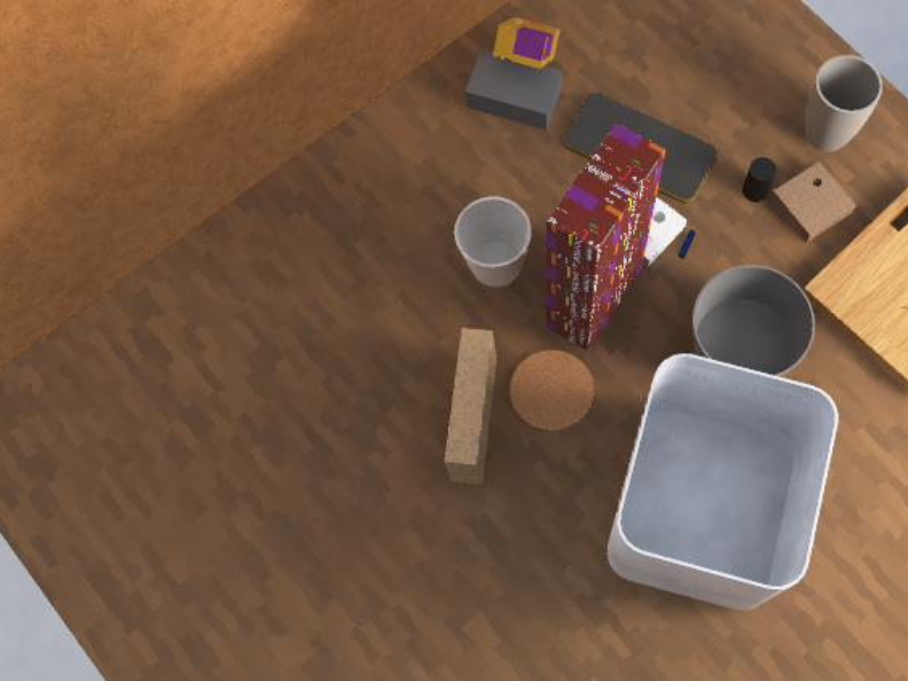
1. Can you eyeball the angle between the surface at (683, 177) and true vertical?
~90 degrees.
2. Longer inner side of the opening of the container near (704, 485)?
~18 cm.
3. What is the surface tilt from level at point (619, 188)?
~0 degrees.
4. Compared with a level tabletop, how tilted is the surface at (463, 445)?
~0 degrees.
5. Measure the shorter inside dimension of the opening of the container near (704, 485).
~16 cm.
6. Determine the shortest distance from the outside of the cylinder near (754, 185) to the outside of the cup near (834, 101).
~6 cm.
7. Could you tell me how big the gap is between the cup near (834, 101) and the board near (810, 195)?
~2 cm.
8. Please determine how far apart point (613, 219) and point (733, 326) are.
~28 cm.
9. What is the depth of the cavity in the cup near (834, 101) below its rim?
~9 cm.
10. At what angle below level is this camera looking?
~70 degrees.
